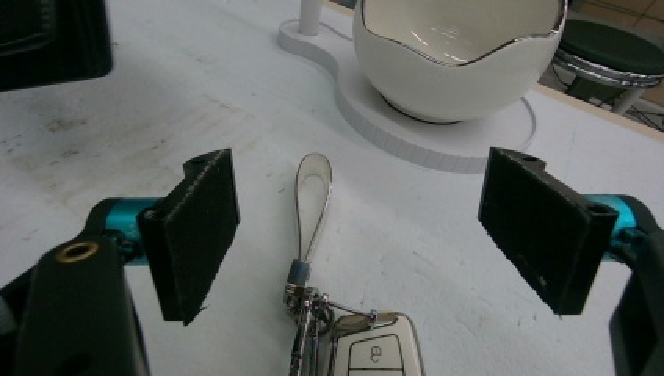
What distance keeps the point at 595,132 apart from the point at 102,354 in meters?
0.383

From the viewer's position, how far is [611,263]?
19.0 centimetres

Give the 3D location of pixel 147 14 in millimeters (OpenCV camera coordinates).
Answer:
(-185, -176, 342)

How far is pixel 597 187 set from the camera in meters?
0.250

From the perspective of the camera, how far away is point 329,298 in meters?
0.157

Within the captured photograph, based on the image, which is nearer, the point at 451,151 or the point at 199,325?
the point at 199,325

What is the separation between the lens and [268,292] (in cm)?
15.3

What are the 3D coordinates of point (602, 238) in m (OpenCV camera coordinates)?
(0.059, 0.011, 0.073)

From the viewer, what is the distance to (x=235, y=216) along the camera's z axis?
12.1cm

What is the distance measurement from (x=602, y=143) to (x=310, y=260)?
0.944ft

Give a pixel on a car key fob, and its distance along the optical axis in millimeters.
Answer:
[379,353], 127 millimeters

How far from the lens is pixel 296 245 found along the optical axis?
6.83 inches

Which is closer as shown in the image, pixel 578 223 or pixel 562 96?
pixel 578 223

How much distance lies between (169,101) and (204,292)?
0.198m

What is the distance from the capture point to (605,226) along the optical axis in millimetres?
72

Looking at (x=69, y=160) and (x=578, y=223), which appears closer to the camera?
(x=578, y=223)

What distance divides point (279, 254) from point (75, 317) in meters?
0.119

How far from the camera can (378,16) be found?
242 millimetres
